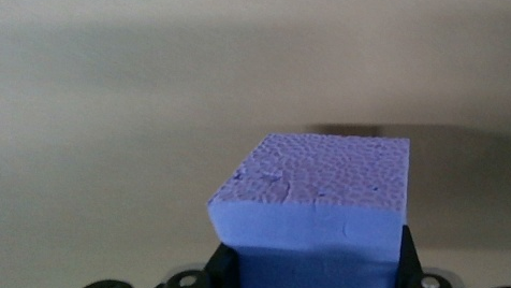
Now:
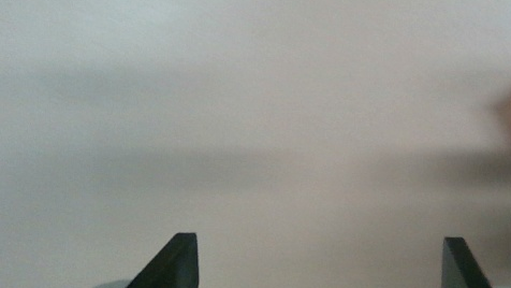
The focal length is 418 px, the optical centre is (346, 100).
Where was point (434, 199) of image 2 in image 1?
out of view
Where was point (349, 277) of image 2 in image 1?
[91, 124]
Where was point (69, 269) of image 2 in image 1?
out of view
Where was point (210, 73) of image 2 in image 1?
out of view
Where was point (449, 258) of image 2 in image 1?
on the gripper
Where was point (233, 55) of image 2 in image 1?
out of view
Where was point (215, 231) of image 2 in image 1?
out of view
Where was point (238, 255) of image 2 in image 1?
out of view
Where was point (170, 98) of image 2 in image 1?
out of view
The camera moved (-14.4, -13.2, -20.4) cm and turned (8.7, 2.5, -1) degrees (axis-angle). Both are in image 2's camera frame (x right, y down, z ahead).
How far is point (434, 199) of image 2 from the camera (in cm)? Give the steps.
Match in image 1: out of view, so can't triangulate
Depth ≈ 39.3 cm
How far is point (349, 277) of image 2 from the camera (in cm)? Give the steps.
Match in image 1: (91, 124)
Lens distortion: small
With the camera's turn undone = (91, 124) rotated by (-8.7, -2.5, 1) degrees = (59, 185)
Disparity in x = 59 - 349 = -290 px
Pixels from centre = 59 - 346 = -287 px
Depth = (focal length * move right - pixels from centre * move ahead) / disparity = (418 * (-14.4) - (-287) * (-20.4)) / (-290) = (-6019.2 - 5854.8) / (-290) = -11874 / (-290) = 40.9 cm
